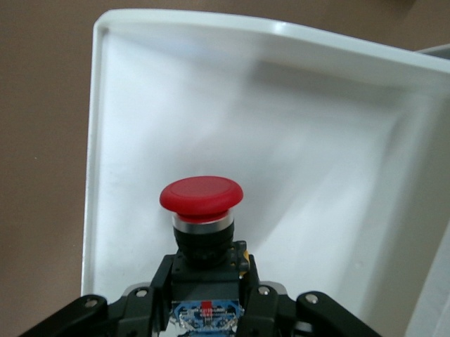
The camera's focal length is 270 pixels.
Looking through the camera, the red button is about 12.3 centimeters away.
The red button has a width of 3.9 centimeters.
